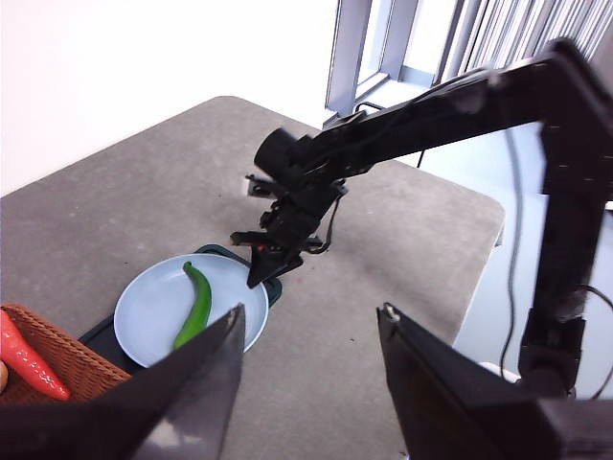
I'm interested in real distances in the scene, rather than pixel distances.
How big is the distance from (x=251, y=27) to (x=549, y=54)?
0.927 m

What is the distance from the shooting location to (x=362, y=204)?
2.879 ft

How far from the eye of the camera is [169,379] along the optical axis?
78 millimetres

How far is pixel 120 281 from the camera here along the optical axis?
0.659 metres

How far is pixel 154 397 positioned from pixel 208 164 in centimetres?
88.2

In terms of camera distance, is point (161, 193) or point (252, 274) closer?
point (252, 274)

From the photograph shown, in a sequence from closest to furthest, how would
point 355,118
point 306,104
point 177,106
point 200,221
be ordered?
1. point 355,118
2. point 200,221
3. point 177,106
4. point 306,104

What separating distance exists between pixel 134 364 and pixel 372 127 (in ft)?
1.364

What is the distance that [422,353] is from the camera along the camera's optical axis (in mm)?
92

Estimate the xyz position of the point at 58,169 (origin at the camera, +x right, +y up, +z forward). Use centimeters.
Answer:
(-49.2, 11.9, 84.5)

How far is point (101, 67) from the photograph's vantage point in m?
0.821

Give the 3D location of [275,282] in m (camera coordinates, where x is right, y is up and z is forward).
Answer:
(-0.061, -0.082, 0.690)

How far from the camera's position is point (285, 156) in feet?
1.722

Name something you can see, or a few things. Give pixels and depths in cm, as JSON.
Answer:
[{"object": "plate", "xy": [144, 326], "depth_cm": 60.2}]

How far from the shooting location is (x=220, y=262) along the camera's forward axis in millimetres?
696

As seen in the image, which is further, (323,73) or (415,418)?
(323,73)

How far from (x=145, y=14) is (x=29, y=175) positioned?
0.375 meters

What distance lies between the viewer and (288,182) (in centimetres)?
53.1
